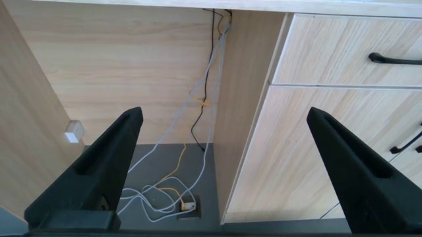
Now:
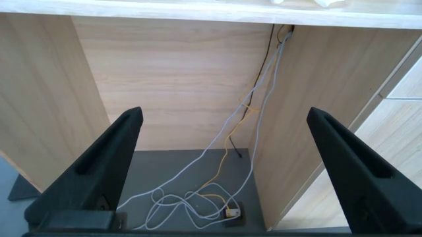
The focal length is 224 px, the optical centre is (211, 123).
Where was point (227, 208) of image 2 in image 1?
[182, 201]
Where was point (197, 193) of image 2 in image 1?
[155, 186]
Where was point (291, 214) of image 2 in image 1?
[235, 206]
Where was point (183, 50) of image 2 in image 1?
[128, 43]
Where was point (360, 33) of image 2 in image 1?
[259, 20]
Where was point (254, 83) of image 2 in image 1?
[207, 77]
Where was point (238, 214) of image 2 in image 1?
[193, 207]
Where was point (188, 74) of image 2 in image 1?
[137, 67]
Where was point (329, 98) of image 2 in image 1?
[246, 88]
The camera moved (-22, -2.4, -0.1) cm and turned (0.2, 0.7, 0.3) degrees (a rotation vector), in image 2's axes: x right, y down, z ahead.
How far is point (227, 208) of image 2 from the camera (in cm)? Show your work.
Match in image 1: (182, 201)
Lens distortion: small
Corrected for the turn = (182, 201) rotated by (-0.2, -0.7, -0.3) degrees = (180, 202)
Parallax in x = 180 - 227 = -47 px
Pixels from centre = 180 - 211 = -31 px
Depth = (focal length * move right - pixels from centre * move ahead) / parallax = (224 * (-22) - (-31) * (-0.1)) / (-47) = (-4928 - 3.1) / (-47) = -4931.1 / (-47) = 104.9 cm
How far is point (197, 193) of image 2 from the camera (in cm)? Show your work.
Match in image 1: (155, 186)
Lens distortion: small
Corrected for the turn = (155, 186) rotated by (-0.2, -0.7, -0.3) degrees = (152, 187)
Parallax in x = 152 - 197 = -45 px
Pixels from centre = 152 - 211 = -59 px
Depth = (focal length * move right - pixels from centre * move ahead) / parallax = (224 * (-22) - (-59) * (-0.1)) / (-45) = (-4928 - 5.9) / (-45) = -4933.9 / (-45) = 109.6 cm
